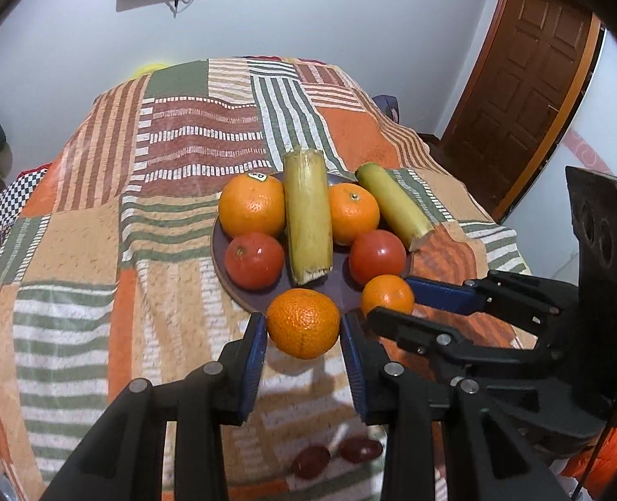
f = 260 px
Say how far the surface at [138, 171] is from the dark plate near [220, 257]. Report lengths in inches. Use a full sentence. The vector from the surface at [138, 171] to the dark plate near [220, 257] has a length of 7.7 in.
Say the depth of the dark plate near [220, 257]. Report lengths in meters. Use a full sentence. In camera coordinates, the dark plate near [220, 257] has a depth of 0.213 m.
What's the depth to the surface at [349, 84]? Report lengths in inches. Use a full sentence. The camera sees the surface at [349, 84] at a depth of 20.2 in.
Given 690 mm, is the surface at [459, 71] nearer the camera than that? no
